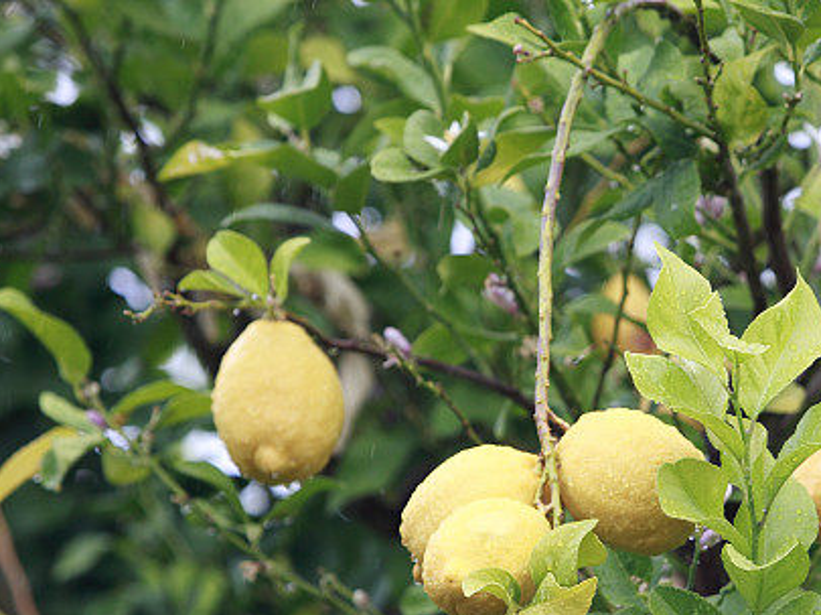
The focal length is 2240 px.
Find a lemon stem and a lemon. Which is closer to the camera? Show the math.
Lemon stem: at (544, 260), depth: about 99.6 cm
Lemon: at (278, 402), depth: about 118.2 cm
Compare the depths: 99.6 < 118.2
Closer to the camera: lemon stem
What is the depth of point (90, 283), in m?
1.784
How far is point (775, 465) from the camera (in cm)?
95.3
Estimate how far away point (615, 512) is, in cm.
97.4
